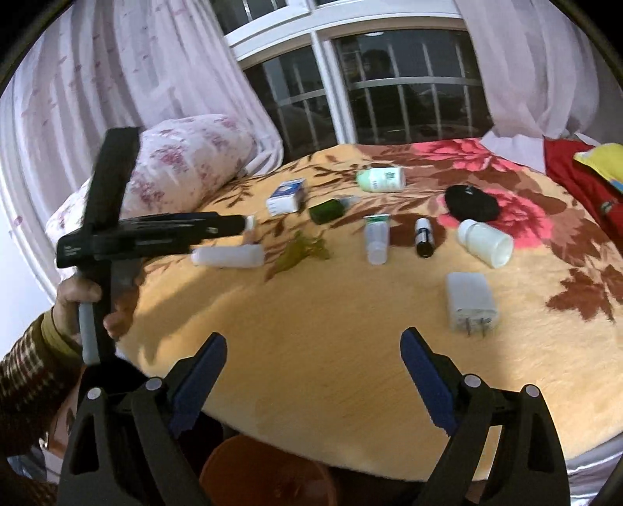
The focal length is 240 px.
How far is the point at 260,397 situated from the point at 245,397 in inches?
0.56

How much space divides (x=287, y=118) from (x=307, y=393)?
2.874 feet

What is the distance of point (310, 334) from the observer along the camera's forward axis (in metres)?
0.185

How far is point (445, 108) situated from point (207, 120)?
74.0cm

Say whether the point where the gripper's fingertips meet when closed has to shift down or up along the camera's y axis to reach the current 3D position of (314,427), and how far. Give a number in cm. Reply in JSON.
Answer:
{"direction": "down", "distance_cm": 6.4}

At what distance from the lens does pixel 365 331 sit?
177mm

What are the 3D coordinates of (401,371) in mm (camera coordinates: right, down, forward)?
(57, 67, 141)

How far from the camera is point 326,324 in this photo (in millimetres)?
191

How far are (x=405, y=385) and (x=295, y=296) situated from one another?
133 millimetres

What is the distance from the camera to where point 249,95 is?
56.3cm

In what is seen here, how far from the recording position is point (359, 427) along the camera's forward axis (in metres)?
0.120

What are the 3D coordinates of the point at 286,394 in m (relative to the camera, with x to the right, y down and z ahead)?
(-0.019, 0.086, 0.150)

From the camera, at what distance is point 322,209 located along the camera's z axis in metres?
0.361

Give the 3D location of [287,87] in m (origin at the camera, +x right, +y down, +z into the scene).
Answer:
(-0.094, -0.640, 0.657)

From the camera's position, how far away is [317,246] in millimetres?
309

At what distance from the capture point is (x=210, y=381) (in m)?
0.086

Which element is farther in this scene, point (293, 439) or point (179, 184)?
point (179, 184)

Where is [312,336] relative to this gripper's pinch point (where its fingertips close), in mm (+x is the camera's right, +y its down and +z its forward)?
(-3, 15, 54)

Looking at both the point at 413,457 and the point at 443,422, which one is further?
the point at 413,457

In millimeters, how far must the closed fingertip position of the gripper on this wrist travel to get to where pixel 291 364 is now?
52

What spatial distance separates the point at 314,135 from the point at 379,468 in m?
0.895

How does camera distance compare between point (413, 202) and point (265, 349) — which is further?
point (413, 202)

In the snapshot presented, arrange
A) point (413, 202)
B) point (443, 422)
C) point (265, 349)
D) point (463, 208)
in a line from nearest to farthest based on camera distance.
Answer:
point (443, 422) < point (265, 349) < point (463, 208) < point (413, 202)

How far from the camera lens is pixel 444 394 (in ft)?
0.214

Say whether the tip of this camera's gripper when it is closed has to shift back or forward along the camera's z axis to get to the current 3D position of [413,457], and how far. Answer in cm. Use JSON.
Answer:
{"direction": "back", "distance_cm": 3.2}

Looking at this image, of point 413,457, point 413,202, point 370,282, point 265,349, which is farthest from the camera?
point 413,202

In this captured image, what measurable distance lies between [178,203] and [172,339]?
0.381 meters
